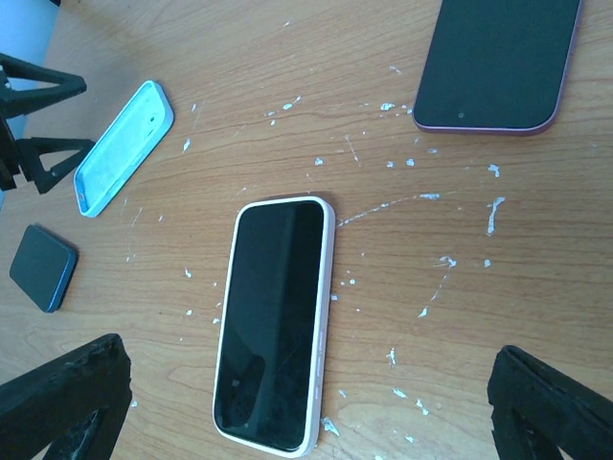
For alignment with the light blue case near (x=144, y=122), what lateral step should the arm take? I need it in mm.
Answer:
left by 175
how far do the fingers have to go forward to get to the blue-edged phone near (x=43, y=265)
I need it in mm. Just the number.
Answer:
280
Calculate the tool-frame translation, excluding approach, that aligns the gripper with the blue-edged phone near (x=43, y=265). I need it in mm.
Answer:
left by 305, down by 161
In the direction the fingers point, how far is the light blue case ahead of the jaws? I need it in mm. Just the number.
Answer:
324
